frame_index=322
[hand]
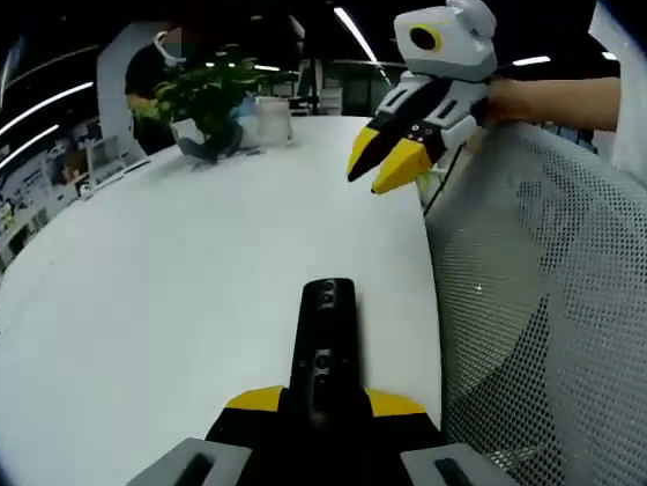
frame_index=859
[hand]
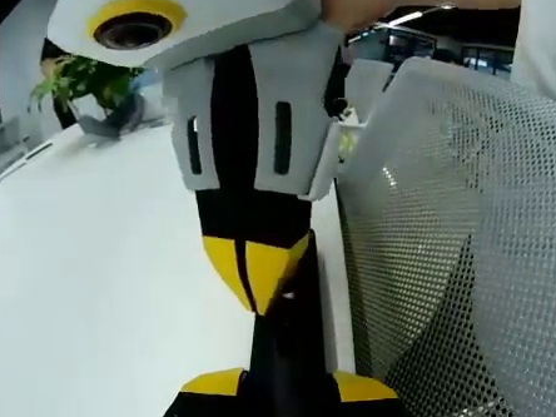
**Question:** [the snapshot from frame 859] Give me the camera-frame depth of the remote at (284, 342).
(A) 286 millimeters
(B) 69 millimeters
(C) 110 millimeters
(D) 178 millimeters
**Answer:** (C)

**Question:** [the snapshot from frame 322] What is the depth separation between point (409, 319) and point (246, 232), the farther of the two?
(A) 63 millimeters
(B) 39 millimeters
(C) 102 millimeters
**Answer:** (C)

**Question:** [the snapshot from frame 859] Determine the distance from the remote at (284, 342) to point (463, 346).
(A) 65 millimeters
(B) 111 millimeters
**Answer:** (B)

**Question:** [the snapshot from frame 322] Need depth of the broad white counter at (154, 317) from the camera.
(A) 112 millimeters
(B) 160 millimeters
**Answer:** (B)

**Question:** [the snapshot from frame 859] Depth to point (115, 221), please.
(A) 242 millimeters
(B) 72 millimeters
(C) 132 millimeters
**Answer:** (A)

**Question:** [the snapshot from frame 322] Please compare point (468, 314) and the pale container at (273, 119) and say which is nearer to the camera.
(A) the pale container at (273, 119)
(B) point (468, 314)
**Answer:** (B)

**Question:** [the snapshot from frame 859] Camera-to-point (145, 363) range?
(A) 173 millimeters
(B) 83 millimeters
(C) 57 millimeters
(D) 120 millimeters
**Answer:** (D)

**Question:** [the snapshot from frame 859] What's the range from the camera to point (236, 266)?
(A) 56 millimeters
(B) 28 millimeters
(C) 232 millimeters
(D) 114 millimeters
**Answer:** (D)

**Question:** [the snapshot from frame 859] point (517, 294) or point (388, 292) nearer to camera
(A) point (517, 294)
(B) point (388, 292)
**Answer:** (A)

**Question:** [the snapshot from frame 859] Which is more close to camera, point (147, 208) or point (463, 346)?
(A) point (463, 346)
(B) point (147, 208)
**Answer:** (A)

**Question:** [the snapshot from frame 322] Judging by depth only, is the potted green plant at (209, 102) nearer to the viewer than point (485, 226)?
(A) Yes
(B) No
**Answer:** (B)

